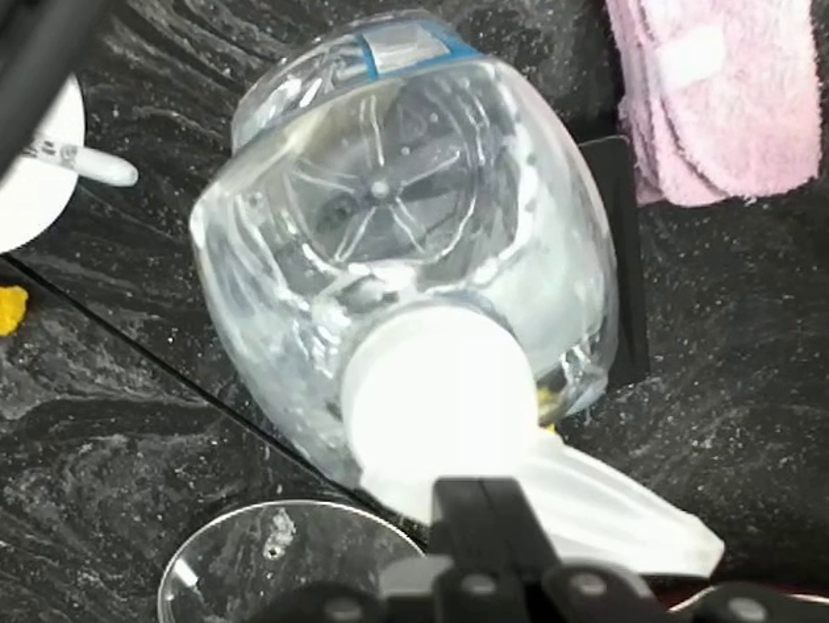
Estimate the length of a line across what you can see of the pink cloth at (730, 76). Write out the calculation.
Real span ≈ 7.7 cm
Edges: (627, 83), (816, 72)
Span in the image = √((816 − 627)² + (83 − 72)²) = 189 px
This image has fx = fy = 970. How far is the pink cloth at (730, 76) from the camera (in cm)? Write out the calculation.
Distance = focal length × real span ÷ span in the image = 970 × 7.7 ÷ 189 = 39.5 cm
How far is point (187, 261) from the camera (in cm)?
47.1
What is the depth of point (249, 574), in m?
0.581
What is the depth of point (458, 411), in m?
0.197
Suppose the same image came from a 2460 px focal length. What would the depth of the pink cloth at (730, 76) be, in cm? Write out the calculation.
Distance = focal length × real span ÷ span in the image = 2460 × 7.7 ÷ 189 = 100.2 cm
